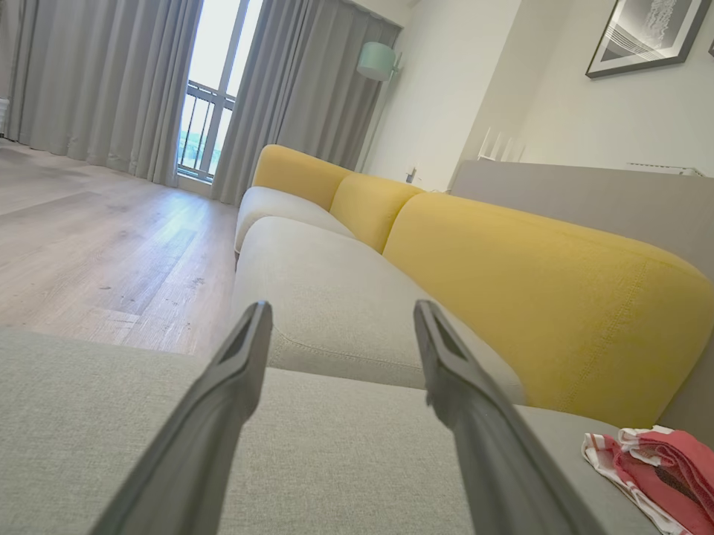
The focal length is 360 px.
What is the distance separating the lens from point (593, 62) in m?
1.608

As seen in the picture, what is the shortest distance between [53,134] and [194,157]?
1141mm

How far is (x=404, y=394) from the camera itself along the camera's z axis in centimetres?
45.4

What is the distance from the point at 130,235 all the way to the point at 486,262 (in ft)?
5.401

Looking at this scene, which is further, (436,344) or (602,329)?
(602,329)

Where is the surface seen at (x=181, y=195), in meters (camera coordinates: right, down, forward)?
(-1.524, -0.633, 3.111)

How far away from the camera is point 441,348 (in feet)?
0.285

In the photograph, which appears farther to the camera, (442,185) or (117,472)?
(442,185)

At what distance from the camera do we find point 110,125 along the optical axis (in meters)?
3.093

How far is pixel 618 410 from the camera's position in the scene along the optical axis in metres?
0.740

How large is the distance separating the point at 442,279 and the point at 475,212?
9.55 inches

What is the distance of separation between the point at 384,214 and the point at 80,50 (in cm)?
303.5

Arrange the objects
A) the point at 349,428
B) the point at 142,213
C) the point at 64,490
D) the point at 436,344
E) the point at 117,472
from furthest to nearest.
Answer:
the point at 142,213, the point at 349,428, the point at 117,472, the point at 64,490, the point at 436,344

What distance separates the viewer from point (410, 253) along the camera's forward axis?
146.2cm

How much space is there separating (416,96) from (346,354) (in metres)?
2.568

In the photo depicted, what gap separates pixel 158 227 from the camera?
1996 millimetres

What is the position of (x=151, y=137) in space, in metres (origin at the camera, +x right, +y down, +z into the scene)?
(-1.840, -1.166, 3.188)

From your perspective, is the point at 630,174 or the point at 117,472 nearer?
the point at 117,472

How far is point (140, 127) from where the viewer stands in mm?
3110

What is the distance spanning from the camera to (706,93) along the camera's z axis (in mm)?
1173

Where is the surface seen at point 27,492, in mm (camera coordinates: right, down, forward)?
(-179, 122, 176)

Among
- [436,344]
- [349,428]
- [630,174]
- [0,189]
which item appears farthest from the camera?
[0,189]

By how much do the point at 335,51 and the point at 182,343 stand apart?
3.258m
